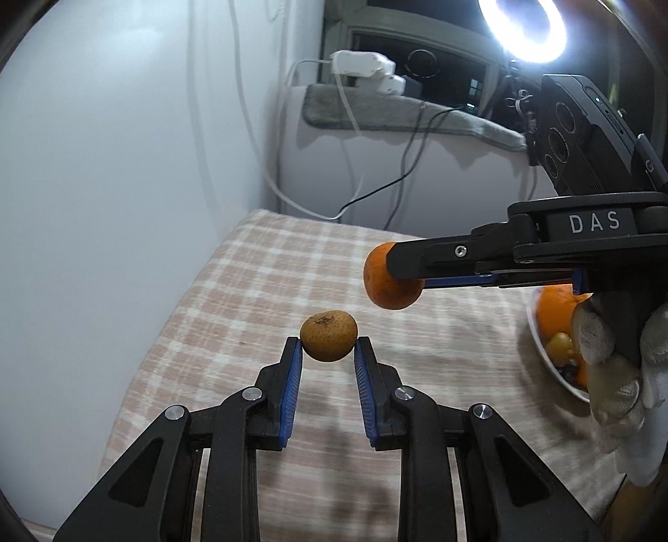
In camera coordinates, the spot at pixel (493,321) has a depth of 25.3 cm.
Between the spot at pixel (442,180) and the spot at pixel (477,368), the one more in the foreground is the spot at pixel (477,368).
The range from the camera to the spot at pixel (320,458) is 14.1 cm.
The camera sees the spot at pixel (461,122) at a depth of 37.1 cm.
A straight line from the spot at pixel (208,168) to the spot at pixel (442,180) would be 41.7 cm long.
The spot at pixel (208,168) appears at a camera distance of 24.9 cm.
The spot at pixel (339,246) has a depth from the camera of 32.9 cm.
